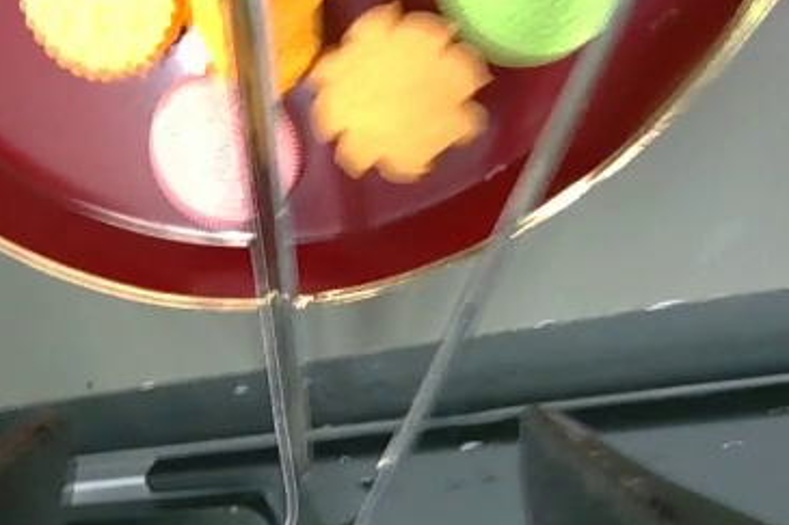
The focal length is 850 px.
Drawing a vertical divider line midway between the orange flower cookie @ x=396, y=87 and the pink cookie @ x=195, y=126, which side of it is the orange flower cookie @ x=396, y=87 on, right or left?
right
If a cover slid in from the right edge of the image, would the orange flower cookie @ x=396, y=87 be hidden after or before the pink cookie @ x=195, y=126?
before
